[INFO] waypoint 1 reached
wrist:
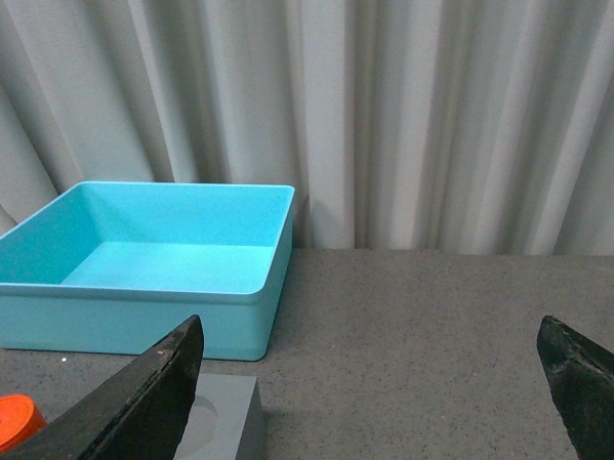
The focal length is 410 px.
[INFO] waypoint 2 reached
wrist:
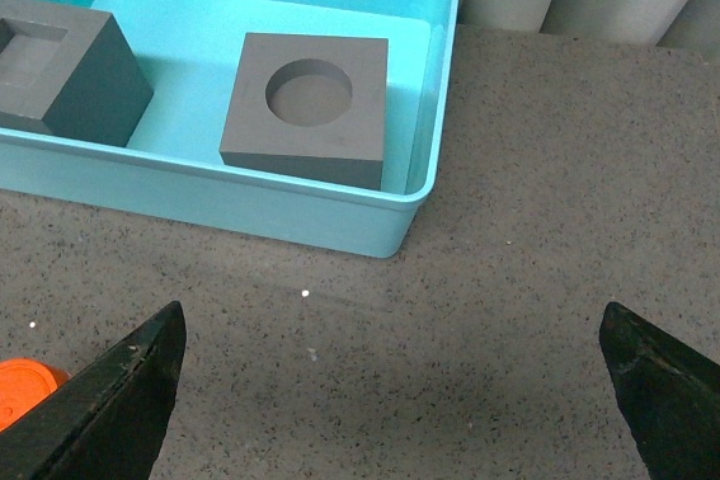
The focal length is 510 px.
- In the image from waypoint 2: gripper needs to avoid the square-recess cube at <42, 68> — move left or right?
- right
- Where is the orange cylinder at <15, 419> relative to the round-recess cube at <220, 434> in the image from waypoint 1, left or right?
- left
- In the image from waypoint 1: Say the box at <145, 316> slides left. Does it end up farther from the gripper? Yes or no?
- yes
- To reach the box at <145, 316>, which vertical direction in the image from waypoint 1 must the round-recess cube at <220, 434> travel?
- up
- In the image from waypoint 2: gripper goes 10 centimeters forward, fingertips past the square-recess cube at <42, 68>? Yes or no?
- no
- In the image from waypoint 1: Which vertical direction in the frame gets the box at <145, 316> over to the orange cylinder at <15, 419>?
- down
